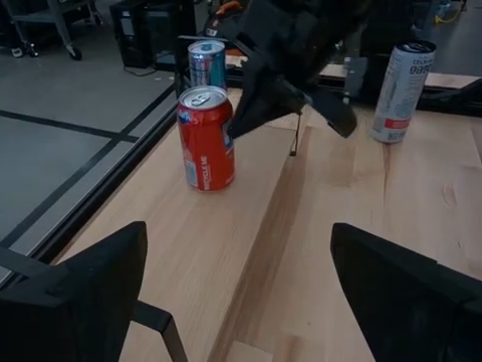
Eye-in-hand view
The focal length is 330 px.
Determine how far the end effector tips are from the red can at pixel (206, 111). Report lengths in cm.
Answer:
approx. 26.8cm
